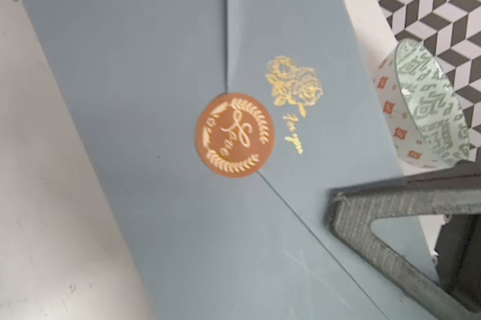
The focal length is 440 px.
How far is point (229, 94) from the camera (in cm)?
16.5
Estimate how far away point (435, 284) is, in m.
0.164
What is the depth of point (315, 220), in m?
0.170
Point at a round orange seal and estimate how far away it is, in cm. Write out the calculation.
Position in the image: (236, 123)
Edge pixels: (206, 107), (263, 164)
Size in pixels = sqrt((263 - 206)**2 + (164 - 107)**2) = 81 px
Actual size ~ 2.9 cm
Depth = focal length * actual size / size in pixels = 440 * 2.9 / 81 = 15.8 cm
